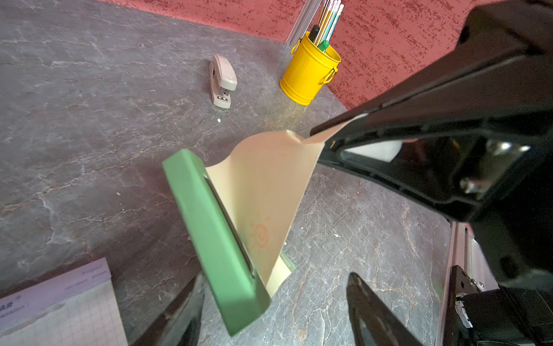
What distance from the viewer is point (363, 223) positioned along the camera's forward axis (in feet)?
1.181

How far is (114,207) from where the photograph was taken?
0.626 feet

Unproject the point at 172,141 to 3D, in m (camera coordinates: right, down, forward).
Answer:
(-0.134, -0.038, 0.260)

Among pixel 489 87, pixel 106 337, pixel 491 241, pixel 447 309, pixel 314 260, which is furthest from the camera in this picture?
pixel 447 309

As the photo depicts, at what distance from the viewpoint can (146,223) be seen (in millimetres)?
196

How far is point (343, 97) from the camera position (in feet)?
2.279

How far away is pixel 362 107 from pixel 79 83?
0.322m

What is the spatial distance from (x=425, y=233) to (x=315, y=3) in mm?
705

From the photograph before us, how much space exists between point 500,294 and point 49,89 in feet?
2.005

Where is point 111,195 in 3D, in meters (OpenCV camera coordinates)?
(-0.158, 0.020, 0.195)

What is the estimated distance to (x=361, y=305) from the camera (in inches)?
3.16

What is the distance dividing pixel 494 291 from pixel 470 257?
23.0cm

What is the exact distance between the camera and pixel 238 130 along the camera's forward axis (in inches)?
13.21

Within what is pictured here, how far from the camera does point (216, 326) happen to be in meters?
0.180

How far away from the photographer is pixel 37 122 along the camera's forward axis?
0.197 metres

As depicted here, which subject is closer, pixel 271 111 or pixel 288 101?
pixel 271 111

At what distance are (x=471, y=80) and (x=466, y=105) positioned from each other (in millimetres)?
13

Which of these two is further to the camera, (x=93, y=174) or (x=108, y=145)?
(x=108, y=145)

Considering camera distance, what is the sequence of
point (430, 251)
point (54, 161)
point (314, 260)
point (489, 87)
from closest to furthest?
1. point (489, 87)
2. point (54, 161)
3. point (314, 260)
4. point (430, 251)

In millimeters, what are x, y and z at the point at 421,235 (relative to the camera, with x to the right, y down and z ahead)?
(307, 123, 435)

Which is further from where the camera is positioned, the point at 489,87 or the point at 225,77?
the point at 225,77

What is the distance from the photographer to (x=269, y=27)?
25.58 inches

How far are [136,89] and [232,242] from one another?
0.284 metres
